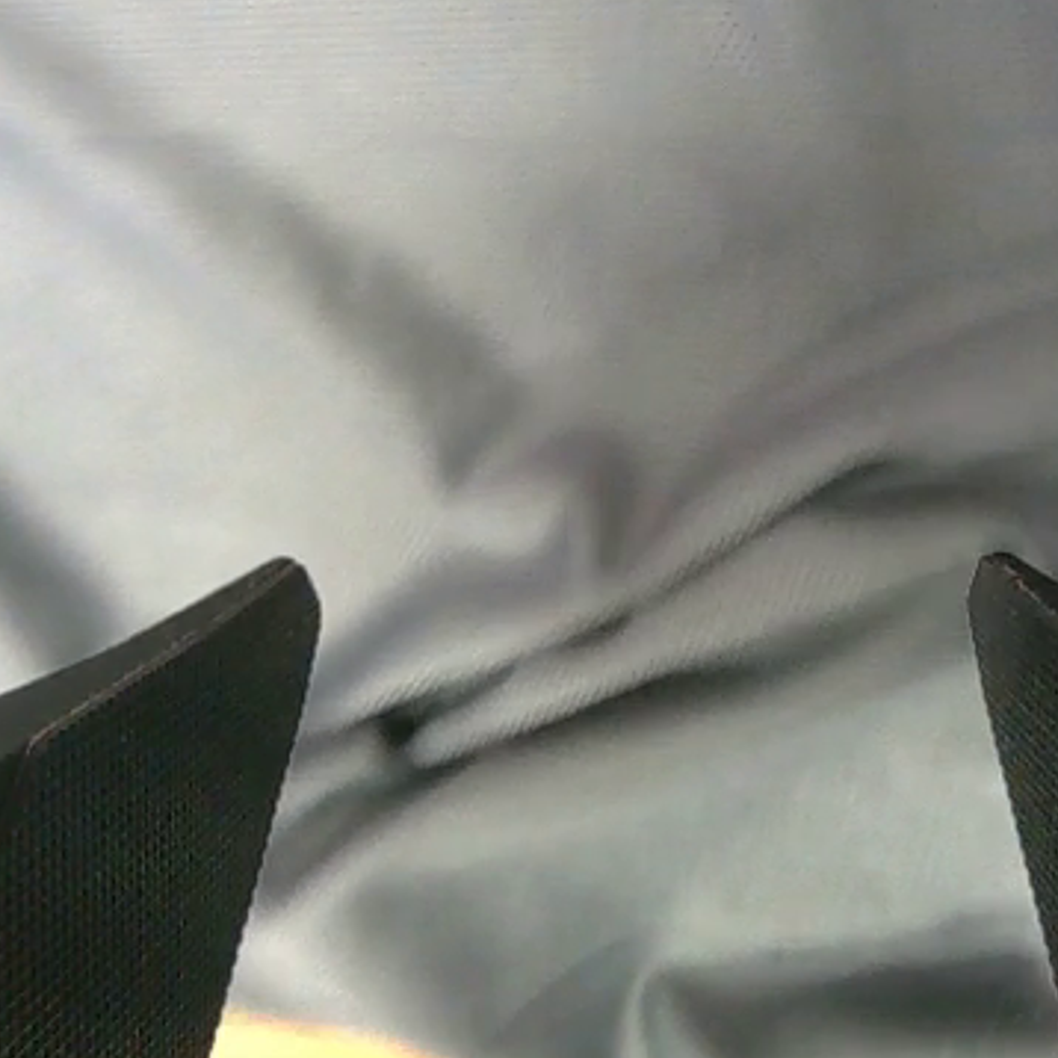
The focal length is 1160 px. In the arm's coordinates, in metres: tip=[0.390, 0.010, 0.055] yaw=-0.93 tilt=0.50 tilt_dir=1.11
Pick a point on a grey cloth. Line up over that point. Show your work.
Grey cloth: pixel (630, 187)
Where the gripper would land: (698, 459)
Error right in the picture ≈ -0.008 m
Error up in the picture ≈ 0.042 m
Picture right, in the arm's axes = (cos(yaw), sin(yaw)) = (cos(-0.93), sin(-0.93)) = (0.598, -0.802)
Picture up, in the arm's axes = (-sin(yaw), cos(yaw)) = (0.802, 0.598)
Move = error right · picture right + error up · picture up = -0.008 · (0.598, -0.802) + 0.042 · (0.802, 0.598) = (0.029, 0.032) m
New position = tip + move = (0.390, 0.010) + (0.029, 0.032) = (0.419, 0.042) m
Distance to move = √(0.029² + 0.032²) = 0.043 m
Lined up already (within 0.02 m)? 0.043 ≥ 0.02, so no
